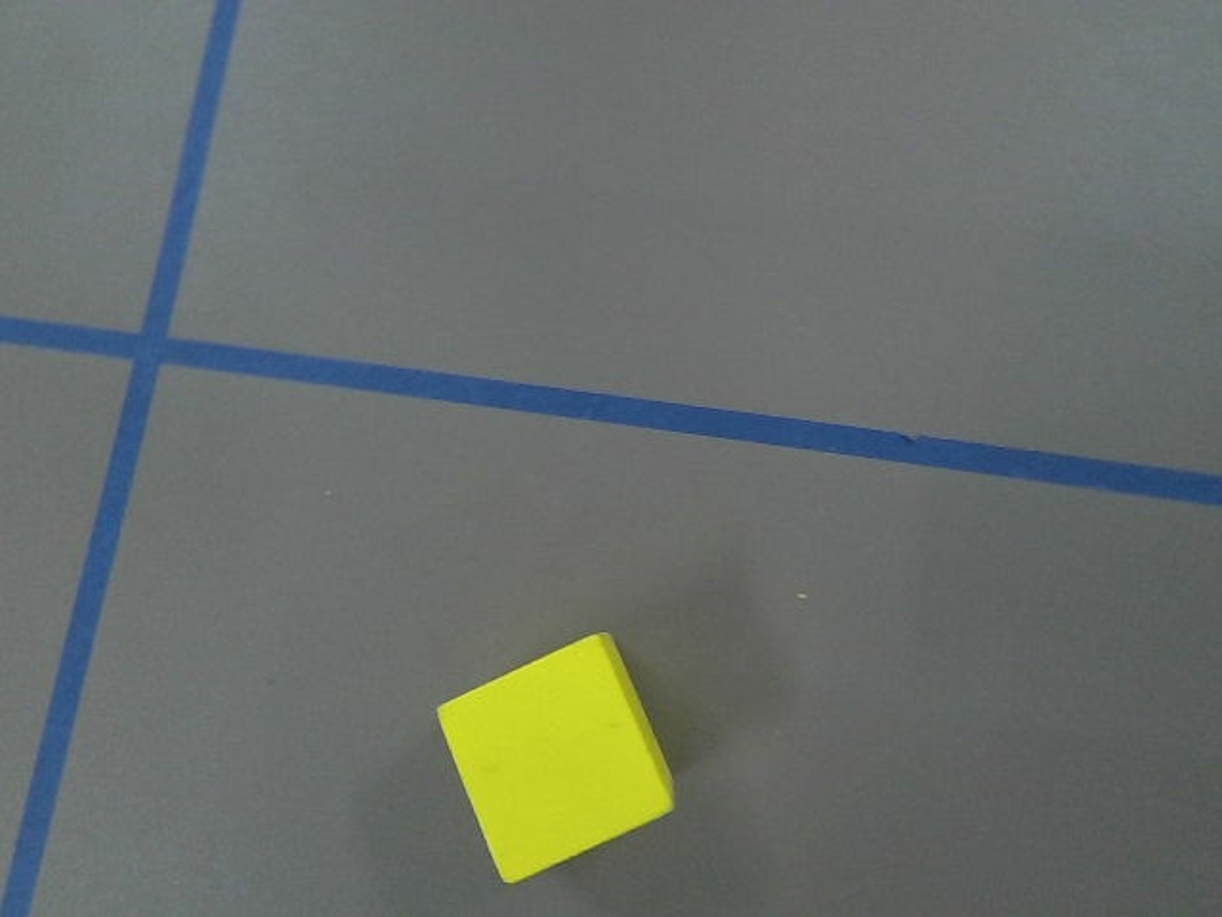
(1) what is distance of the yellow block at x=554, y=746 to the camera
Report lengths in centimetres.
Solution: 21.8 cm
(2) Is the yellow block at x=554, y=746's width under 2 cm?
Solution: nope
